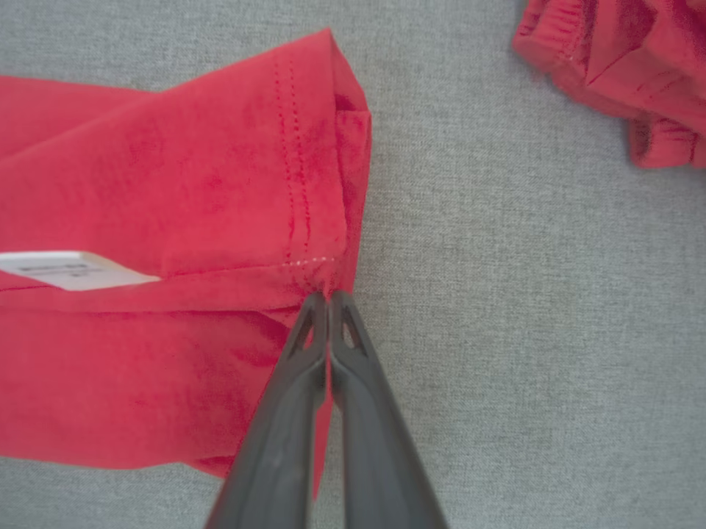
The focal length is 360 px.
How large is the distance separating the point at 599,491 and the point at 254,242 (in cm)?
17.0

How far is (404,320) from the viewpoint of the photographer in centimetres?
14.1

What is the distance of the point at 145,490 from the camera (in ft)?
0.44

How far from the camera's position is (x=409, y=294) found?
142 millimetres

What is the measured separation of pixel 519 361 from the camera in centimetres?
14.2

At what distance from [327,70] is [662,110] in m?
0.12

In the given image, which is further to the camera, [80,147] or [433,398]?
[433,398]

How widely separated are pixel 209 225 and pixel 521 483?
156 millimetres

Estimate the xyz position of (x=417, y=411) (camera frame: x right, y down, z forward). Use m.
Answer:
(0.025, 0.059, 0.139)

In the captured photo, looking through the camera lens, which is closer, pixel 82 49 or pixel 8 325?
pixel 8 325

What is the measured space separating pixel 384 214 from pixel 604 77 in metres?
0.09

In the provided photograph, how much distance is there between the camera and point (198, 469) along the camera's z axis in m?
0.13

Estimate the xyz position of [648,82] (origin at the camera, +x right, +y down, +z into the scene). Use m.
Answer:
(0.101, -0.062, 0.127)

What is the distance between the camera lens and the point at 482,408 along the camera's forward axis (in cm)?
14.1

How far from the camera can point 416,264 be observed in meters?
0.14

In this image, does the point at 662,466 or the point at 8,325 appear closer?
the point at 8,325

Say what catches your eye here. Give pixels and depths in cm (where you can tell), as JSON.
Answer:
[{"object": "garment", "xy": [164, 183], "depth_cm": 11.6}, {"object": "white label", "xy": [64, 269]}]

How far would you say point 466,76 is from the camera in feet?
0.50
